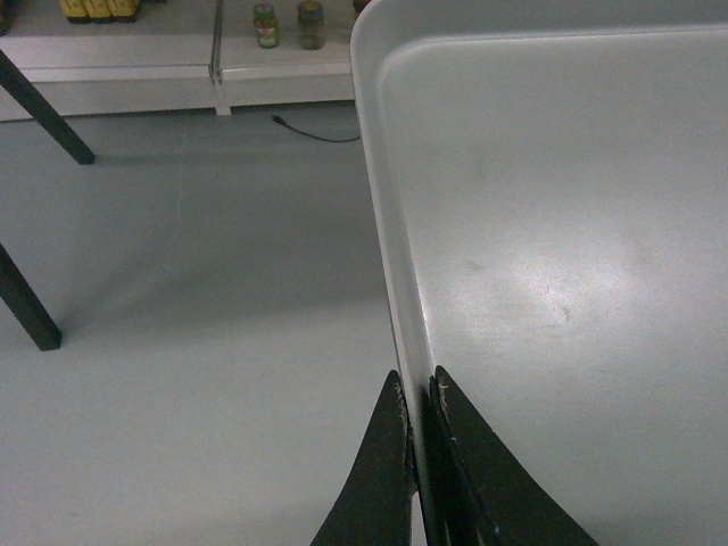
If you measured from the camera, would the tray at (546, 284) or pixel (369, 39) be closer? The tray at (546, 284) is closer to the camera.
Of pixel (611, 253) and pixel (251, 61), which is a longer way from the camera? Pixel (251, 61).
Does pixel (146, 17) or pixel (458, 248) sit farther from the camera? I think pixel (146, 17).
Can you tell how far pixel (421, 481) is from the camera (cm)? Maybe 9 cm.
